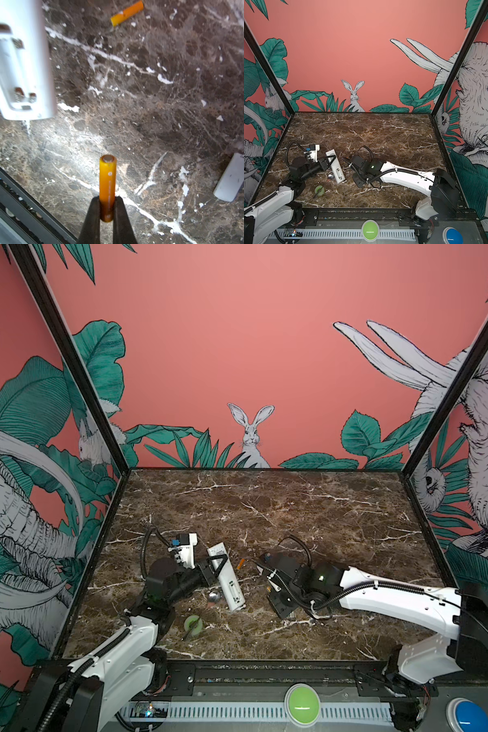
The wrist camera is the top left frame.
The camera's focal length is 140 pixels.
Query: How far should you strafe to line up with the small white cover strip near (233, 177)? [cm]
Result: 16.5 right
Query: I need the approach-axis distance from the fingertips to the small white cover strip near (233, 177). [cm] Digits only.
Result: 6.4
